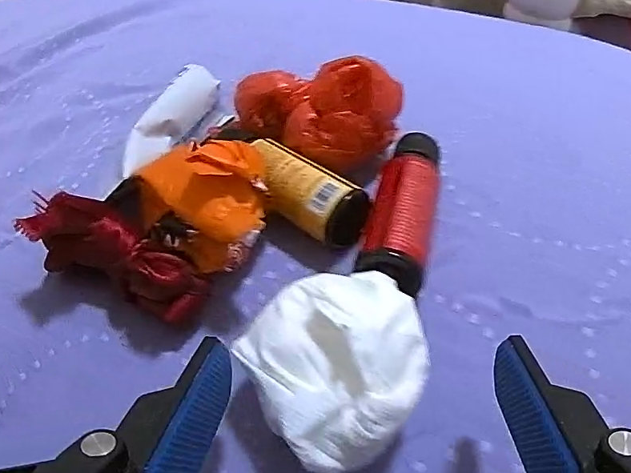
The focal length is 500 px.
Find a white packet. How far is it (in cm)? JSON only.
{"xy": [172, 114], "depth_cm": 19.6}
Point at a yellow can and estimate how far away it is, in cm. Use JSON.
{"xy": [312, 190], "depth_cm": 16.7}
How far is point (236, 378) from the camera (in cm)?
14.1
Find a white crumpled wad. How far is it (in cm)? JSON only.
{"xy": [340, 378], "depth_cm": 11.0}
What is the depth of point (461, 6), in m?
0.399
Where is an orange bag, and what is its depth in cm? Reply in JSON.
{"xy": [204, 194], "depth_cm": 15.0}
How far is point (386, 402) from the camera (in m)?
0.108
